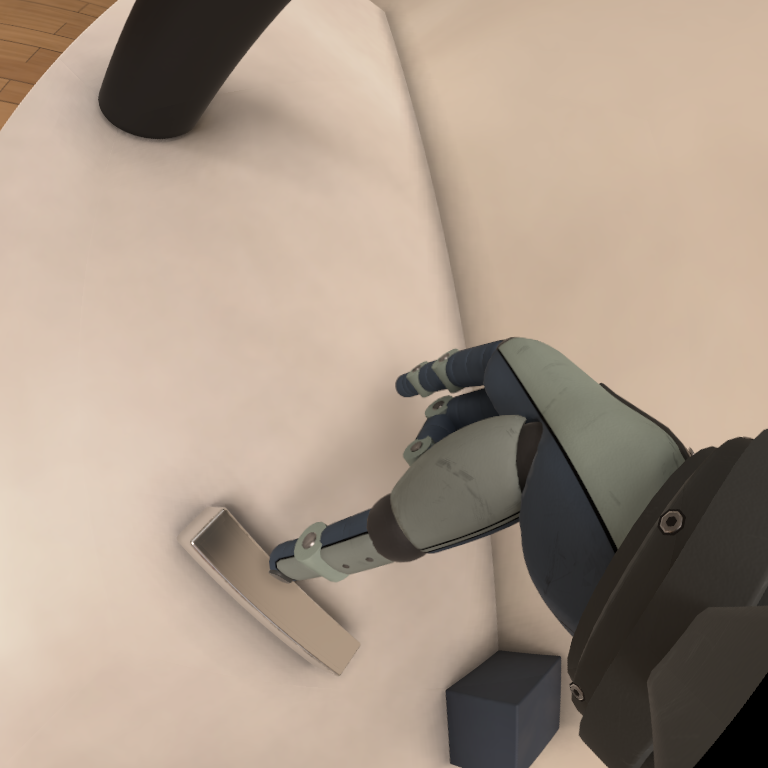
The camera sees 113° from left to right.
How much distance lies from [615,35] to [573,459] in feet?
1.537

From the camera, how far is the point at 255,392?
18.8cm

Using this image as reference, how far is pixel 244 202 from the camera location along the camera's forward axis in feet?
0.687

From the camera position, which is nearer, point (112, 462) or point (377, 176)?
point (112, 462)

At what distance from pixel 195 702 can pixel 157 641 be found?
1.38 inches

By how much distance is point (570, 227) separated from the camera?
0.931ft

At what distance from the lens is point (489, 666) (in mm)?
245

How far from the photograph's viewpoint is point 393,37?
1.690 ft

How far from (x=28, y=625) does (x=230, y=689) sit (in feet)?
0.307

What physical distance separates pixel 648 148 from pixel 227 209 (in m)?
0.328

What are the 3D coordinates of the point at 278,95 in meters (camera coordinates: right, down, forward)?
(-0.088, -0.241, 0.255)

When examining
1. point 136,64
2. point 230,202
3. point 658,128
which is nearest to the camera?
point 136,64

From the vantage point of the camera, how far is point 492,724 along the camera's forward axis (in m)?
0.187

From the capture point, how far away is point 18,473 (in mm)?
98

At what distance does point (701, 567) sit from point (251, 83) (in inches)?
14.30

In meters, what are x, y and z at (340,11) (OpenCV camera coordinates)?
(-0.067, -0.578, 0.405)

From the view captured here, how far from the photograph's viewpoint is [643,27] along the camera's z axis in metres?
0.214

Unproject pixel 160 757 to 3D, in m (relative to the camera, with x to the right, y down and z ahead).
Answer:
(-0.097, 0.163, 0.092)

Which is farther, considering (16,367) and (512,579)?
(512,579)

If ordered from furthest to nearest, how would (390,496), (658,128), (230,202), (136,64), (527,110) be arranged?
(527,110)
(658,128)
(230,202)
(136,64)
(390,496)

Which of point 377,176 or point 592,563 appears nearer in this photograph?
point 592,563

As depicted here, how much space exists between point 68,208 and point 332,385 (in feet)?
0.577

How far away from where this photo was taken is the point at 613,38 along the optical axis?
9.50 inches
